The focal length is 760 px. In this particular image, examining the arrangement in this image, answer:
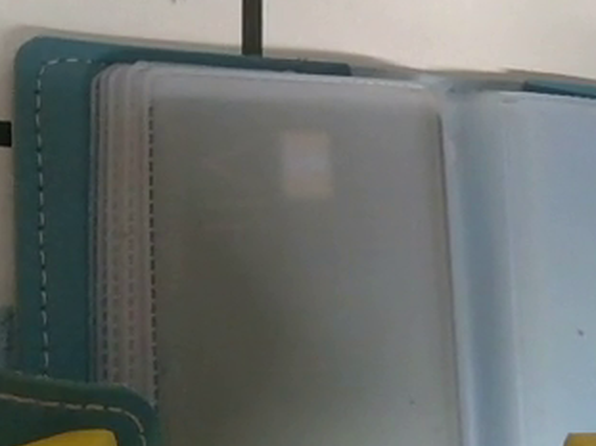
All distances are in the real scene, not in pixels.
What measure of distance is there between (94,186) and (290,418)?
0.05 metres

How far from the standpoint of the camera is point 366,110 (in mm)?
132

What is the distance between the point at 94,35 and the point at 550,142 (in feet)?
0.29

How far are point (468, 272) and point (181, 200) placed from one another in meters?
0.06

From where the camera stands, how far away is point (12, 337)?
11.2cm

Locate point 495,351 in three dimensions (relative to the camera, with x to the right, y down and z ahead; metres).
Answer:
(0.037, 0.024, 0.140)

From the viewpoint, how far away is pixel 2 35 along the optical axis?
0.12m

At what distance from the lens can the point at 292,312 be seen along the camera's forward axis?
123 mm

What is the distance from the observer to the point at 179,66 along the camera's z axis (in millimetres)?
119

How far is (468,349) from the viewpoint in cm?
13.8

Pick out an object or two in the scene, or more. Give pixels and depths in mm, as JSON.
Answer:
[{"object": "closure strap", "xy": [10, 402], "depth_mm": 92}, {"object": "open card holder", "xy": [298, 305], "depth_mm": 124}]

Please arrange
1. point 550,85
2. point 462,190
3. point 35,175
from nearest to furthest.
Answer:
1. point 35,175
2. point 462,190
3. point 550,85

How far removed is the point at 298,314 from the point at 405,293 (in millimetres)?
21

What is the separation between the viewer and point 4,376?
0.304 feet

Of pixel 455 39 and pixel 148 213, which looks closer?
pixel 148 213

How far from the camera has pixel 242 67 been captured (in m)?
0.13

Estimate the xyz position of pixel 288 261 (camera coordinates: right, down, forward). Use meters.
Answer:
(-0.001, 0.006, 0.124)
